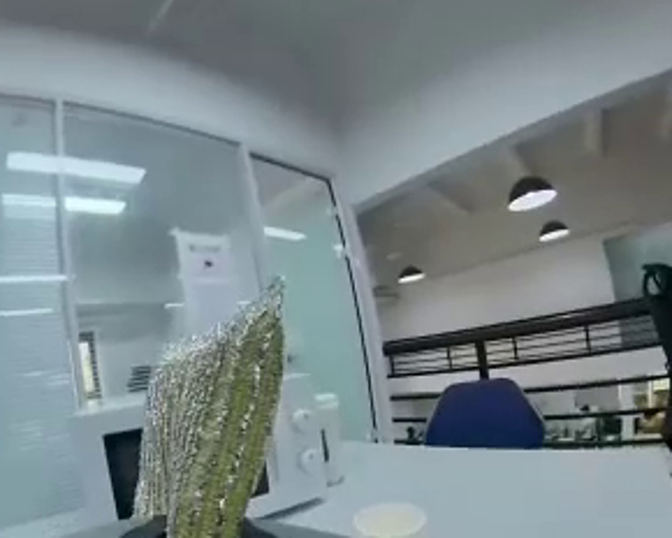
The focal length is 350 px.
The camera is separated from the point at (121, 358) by 1.14 meters.
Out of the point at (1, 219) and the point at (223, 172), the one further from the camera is the point at (223, 172).
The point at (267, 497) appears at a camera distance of 0.52 meters.
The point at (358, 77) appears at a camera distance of 3.03 meters.
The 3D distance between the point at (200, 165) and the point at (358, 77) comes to 1.85 meters.
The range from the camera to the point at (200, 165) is 1.82 meters.
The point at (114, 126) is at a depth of 1.45 meters.
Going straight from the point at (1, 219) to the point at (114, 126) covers 0.76 meters.
